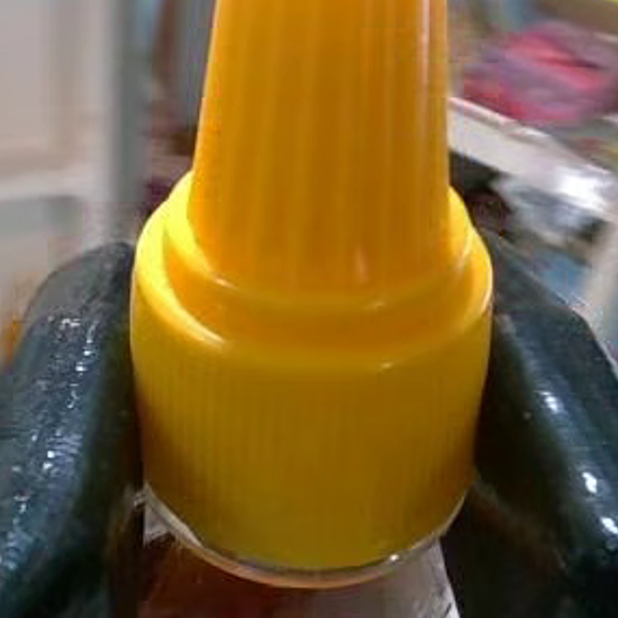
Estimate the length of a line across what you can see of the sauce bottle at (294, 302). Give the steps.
Real span ≈ 2.8 cm
Opposite edges: (131, 297), (491, 309)
Apparent span = √((491 − 131)² + (309 − 297)²) = 360 px
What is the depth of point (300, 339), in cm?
6.2
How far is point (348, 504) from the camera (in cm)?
6.8
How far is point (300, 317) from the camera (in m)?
0.061
